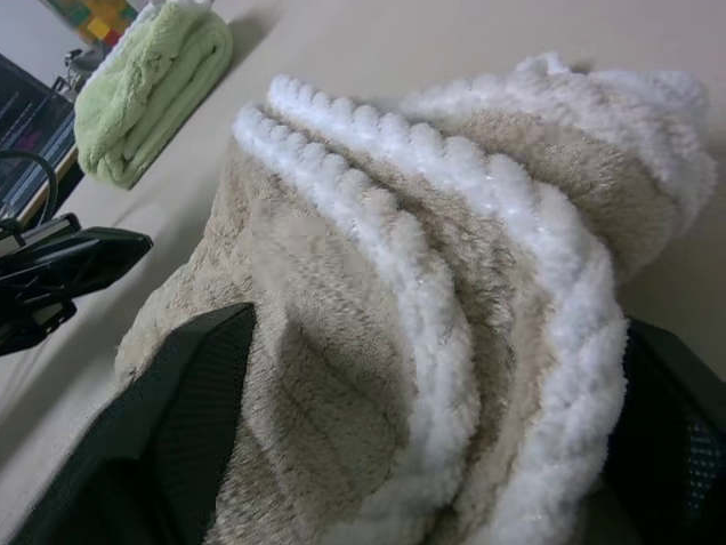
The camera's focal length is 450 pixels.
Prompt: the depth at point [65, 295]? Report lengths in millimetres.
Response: Roughly 223 millimetres from the viewpoint.

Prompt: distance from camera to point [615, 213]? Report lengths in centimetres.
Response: I'd estimate 6.7 centimetres.

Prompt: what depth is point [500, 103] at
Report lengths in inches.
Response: I'd estimate 3.3 inches.

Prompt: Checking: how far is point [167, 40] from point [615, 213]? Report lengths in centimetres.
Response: Looks like 34.5 centimetres.

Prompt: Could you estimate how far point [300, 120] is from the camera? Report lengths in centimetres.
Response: 11.8 centimetres, roughly.

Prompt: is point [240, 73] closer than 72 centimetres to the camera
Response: yes

